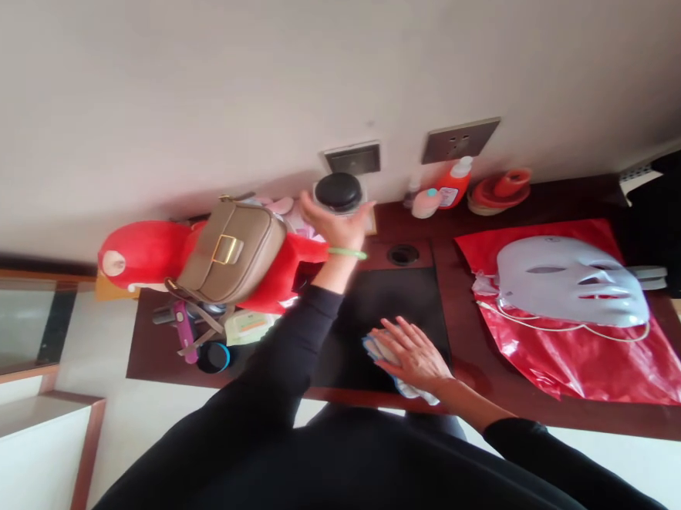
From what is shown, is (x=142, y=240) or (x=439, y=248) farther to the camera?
(x=439, y=248)

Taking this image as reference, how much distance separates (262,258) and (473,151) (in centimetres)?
43.2

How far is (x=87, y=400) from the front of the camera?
1235mm

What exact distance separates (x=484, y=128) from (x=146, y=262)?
25.24 inches

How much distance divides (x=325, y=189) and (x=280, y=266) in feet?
0.66

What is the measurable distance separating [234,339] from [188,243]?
313 mm

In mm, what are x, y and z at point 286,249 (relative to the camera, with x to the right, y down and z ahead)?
(-107, -15, 455)

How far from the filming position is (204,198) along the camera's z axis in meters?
0.50

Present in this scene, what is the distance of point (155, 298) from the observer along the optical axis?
614mm

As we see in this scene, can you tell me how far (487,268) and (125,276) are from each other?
746 mm

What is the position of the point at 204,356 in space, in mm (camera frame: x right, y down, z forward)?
(-364, 363, 582)

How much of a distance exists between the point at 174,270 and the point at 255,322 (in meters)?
0.23

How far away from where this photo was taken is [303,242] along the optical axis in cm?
49.0

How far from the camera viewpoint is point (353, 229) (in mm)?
392

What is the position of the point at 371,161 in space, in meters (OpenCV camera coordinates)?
(0.050, -0.213, 0.432)

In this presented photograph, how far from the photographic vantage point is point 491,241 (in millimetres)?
566

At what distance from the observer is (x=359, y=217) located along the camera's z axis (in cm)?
39.5

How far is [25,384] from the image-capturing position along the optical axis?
1290 millimetres

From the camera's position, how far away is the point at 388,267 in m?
0.60
